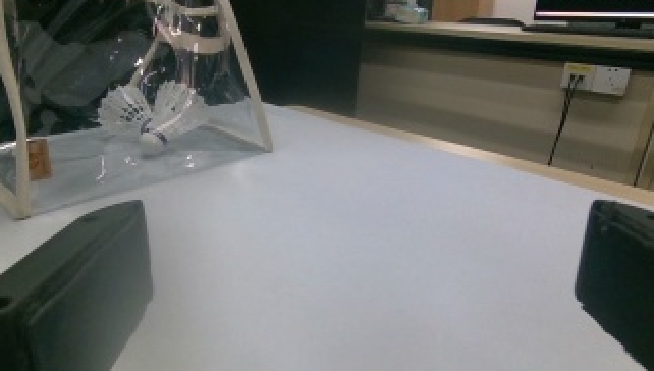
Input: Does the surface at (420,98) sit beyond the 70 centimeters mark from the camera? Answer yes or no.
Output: Yes.
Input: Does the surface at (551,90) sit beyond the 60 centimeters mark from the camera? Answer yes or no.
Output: Yes.
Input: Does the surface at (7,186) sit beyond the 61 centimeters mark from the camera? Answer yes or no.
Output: No.
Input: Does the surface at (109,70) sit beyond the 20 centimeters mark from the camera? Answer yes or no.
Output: Yes.
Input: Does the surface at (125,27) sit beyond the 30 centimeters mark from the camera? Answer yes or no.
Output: Yes.
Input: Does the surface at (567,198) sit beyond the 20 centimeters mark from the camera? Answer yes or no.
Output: Yes.
